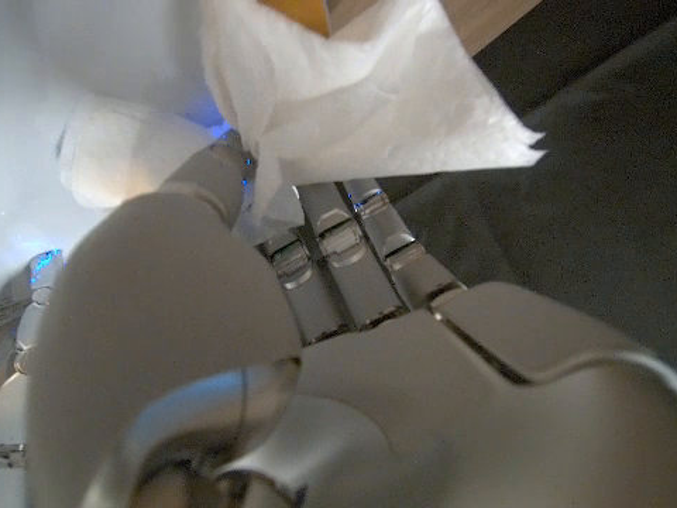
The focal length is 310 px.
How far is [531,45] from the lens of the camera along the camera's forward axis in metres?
0.30

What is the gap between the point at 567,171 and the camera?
0.31 metres

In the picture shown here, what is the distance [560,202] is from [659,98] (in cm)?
8.7

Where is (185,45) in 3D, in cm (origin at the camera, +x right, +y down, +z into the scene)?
(-5.5, -6.8, 10.7)

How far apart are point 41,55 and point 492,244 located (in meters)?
0.35

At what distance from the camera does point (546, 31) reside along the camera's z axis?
0.973ft

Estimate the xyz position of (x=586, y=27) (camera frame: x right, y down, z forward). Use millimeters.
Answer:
(193, -165, 288)

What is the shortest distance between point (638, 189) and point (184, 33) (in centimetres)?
35.0

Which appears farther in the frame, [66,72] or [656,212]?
[656,212]

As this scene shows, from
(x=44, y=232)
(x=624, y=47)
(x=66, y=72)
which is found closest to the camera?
(x=66, y=72)

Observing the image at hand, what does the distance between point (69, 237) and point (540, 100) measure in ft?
1.23

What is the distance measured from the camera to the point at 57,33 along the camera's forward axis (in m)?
0.07

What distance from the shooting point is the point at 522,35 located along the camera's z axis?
0.991 ft

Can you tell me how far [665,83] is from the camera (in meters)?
0.28

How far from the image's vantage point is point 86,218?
0.512ft

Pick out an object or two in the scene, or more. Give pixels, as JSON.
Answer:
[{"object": "tissue", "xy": [339, 98]}]

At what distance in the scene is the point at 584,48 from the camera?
0.29 m

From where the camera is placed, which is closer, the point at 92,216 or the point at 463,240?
the point at 92,216
